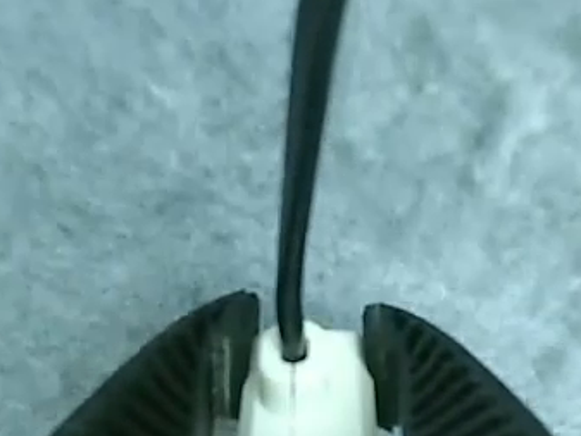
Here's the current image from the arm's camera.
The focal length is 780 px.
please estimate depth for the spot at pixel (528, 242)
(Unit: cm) 13.0 centimetres
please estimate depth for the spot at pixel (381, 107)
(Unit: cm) 11.9 centimetres
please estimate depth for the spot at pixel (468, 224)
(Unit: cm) 12.9 centimetres
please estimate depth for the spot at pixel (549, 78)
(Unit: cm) 11.4 centimetres
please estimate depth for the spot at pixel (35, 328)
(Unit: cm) 15.1 centimetres
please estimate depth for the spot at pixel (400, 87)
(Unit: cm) 11.7 centimetres
